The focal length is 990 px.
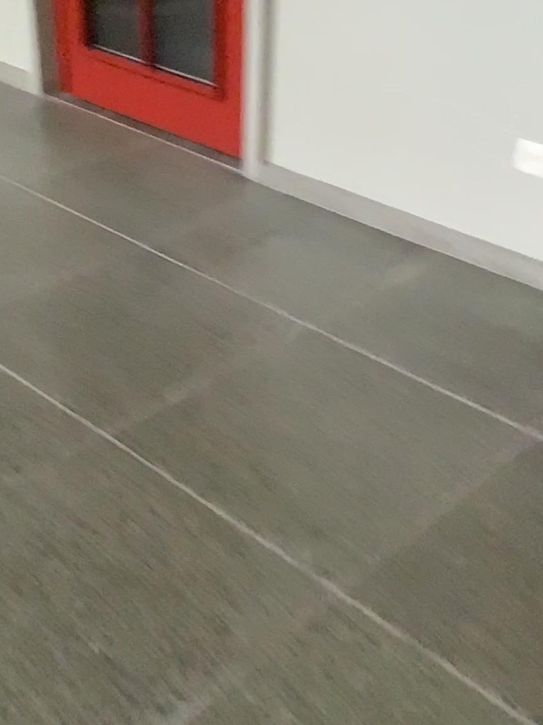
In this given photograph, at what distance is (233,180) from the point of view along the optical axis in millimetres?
3488

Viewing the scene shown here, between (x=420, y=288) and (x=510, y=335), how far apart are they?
329mm

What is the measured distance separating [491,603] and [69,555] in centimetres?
78

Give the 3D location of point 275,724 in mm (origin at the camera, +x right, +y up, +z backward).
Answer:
(6, -568, -1572)

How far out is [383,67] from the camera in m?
2.97

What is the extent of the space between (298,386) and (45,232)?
44.7 inches

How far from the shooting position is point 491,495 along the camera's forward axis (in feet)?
6.76

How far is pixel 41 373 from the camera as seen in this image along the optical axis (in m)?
2.40

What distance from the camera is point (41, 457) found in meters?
2.13

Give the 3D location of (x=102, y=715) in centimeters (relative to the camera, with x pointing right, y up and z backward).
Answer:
(-27, -56, -158)

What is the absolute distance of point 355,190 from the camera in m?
3.21

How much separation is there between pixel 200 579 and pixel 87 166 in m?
2.12

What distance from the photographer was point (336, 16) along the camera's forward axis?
3028mm

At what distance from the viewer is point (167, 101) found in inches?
149

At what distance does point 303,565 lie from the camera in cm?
187

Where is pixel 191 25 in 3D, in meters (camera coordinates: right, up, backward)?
(-0.34, 1.42, -4.16)
